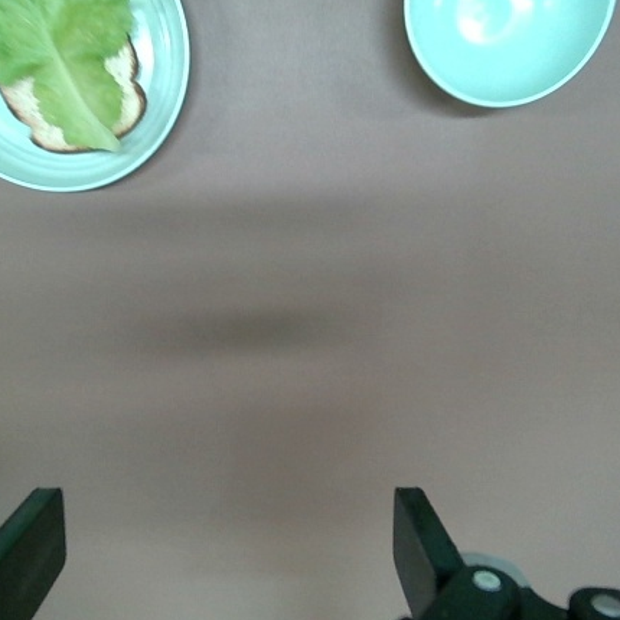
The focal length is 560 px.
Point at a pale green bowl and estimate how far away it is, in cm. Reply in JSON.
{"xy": [509, 15], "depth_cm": 39.8}
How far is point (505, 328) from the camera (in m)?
0.484
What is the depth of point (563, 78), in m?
0.372
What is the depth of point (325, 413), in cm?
50.7
